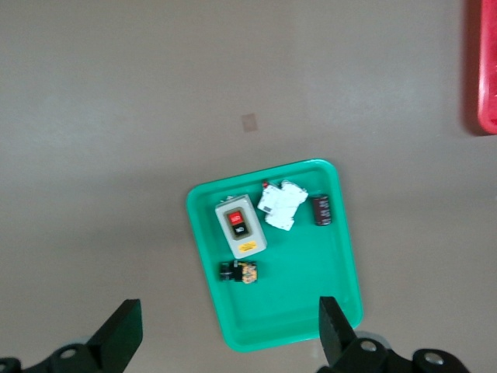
the green tray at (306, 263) left/right of gripper: Right.
the green tray approach depth from the jaw tips: 15.4 inches.
